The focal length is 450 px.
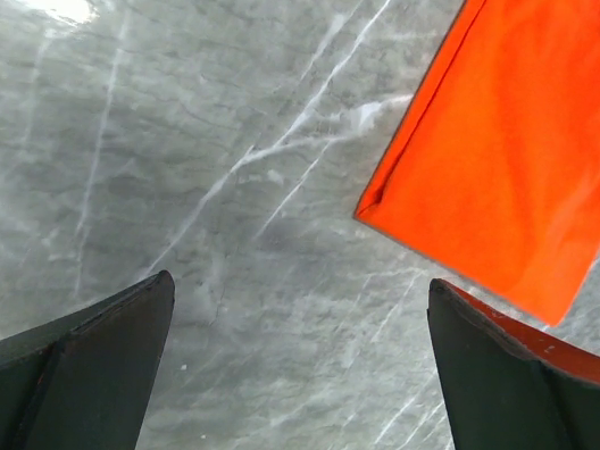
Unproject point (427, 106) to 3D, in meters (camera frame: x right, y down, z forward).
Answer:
(0.066, -0.061, 0.228)

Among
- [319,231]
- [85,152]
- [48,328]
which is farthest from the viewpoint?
[319,231]

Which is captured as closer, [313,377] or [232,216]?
[232,216]

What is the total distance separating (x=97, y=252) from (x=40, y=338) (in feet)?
0.297

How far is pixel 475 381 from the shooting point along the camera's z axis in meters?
0.101

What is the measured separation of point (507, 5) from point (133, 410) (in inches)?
9.90

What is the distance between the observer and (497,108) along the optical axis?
0.239 meters

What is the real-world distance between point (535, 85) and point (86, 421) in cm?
26.5

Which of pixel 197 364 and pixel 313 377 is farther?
pixel 313 377

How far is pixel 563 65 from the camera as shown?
0.254 meters

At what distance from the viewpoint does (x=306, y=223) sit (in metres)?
0.219

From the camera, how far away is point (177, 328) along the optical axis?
20.2 cm

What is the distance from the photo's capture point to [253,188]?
0.658 feet

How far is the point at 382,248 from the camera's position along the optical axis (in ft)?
0.807

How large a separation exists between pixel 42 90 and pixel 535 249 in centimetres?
26.8

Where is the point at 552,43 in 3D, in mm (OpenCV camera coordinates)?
(144, -103, 247)

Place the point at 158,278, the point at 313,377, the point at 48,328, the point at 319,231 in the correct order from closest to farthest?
the point at 48,328 → the point at 158,278 → the point at 319,231 → the point at 313,377

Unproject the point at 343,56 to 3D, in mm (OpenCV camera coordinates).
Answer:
(20, -77, 203)

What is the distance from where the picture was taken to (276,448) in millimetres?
251

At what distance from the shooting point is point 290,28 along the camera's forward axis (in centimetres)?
18.9

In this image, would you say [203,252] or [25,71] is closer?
[25,71]

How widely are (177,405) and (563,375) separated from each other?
187mm

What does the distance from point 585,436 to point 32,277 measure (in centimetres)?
17.8
